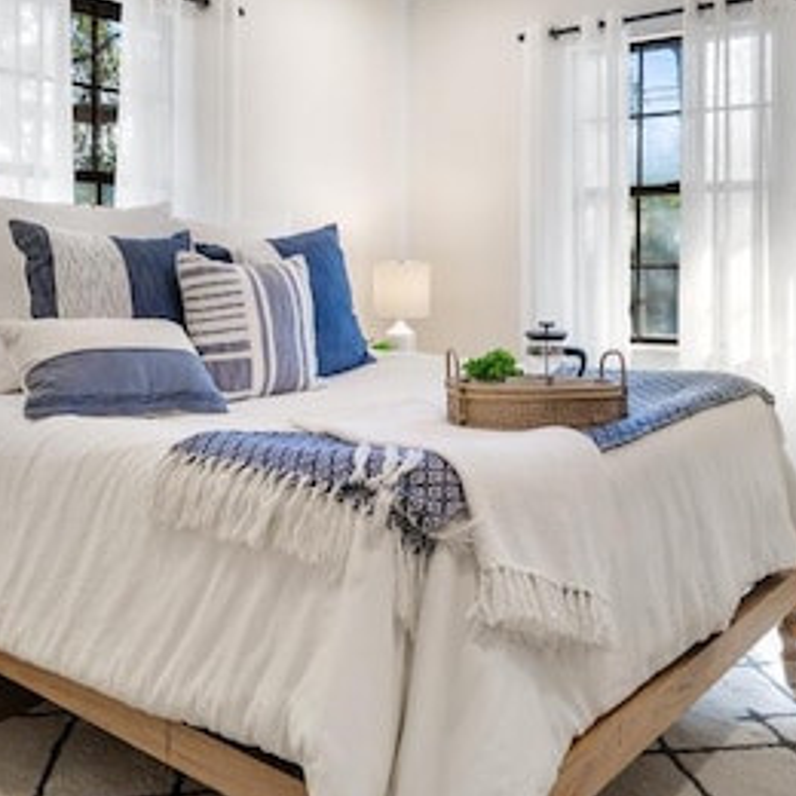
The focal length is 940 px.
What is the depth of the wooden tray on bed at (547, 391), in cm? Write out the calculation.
Edges: (444, 390), (628, 390)
True size ≈ 37.9 cm
Apparent size = 628 - 444 = 184 px
Depth = focal length · true size / apparent size = 940 · 37.9 / 184 = 193.6 cm
